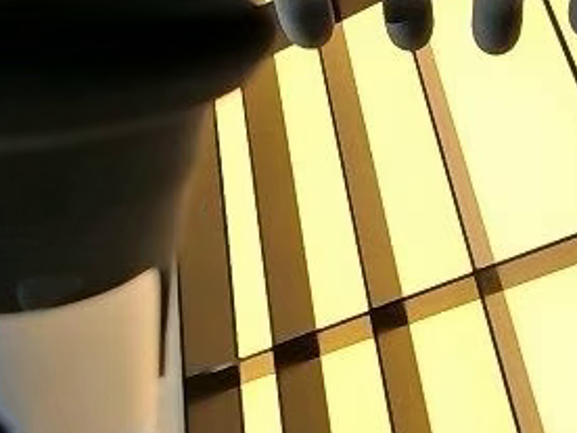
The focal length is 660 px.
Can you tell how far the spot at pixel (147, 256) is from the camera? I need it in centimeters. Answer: about 6.5 cm
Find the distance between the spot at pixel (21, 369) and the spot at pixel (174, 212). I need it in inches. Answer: about 0.8 in
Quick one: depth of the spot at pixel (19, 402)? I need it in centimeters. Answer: about 6.9 cm
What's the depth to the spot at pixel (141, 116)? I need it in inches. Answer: about 2.2 in
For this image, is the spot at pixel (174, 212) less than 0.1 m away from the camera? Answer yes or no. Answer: yes
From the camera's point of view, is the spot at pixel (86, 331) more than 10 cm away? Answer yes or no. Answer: no
